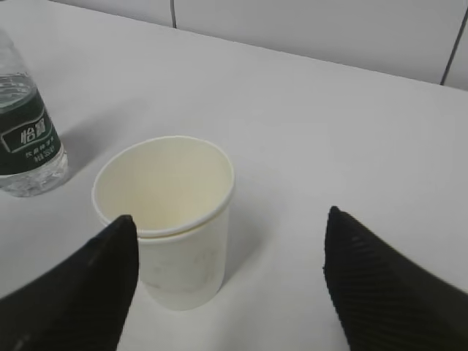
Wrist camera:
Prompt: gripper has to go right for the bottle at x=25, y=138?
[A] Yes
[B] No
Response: B

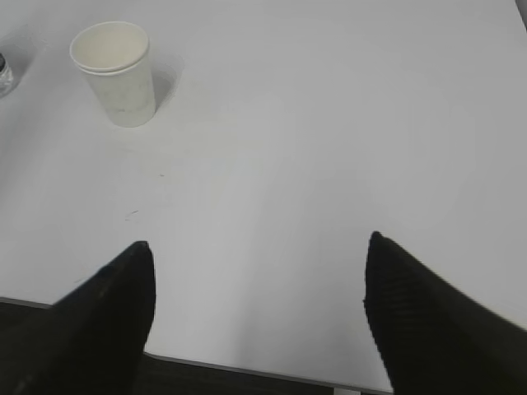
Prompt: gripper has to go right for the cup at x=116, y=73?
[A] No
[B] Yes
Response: A

